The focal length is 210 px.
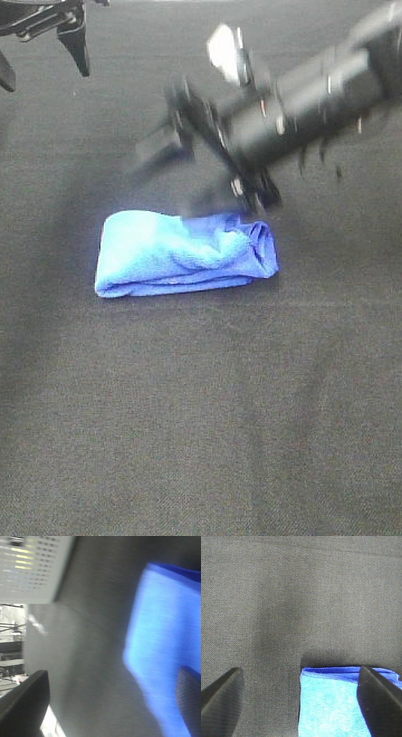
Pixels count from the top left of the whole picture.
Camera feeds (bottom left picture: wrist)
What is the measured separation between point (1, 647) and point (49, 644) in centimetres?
260.1

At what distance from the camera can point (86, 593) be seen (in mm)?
329

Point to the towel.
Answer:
(186, 619)

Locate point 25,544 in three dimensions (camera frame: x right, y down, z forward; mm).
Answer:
(-112, -139, 320)

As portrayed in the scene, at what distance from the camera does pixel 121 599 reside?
10.35 inches

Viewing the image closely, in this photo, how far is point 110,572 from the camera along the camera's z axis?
0.909 feet

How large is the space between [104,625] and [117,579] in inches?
2.64

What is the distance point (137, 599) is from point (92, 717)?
201 millimetres

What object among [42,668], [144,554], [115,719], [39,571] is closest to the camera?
[144,554]

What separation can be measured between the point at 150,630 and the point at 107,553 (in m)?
0.15

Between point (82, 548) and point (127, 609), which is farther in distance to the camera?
point (82, 548)

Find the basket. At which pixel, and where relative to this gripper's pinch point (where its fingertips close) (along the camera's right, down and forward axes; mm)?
(23, 565), offset (-130, -141, 221)

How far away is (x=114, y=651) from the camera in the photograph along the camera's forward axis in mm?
281

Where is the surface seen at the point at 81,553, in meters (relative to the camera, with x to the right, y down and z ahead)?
(-0.030, -0.132, 0.332)

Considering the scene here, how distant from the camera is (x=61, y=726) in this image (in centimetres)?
43.4

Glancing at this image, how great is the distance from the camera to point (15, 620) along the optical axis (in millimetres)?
2969

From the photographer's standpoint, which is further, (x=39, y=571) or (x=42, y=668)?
(x=42, y=668)

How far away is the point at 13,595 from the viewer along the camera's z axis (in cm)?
37.5

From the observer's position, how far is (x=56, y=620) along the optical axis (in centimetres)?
42.5
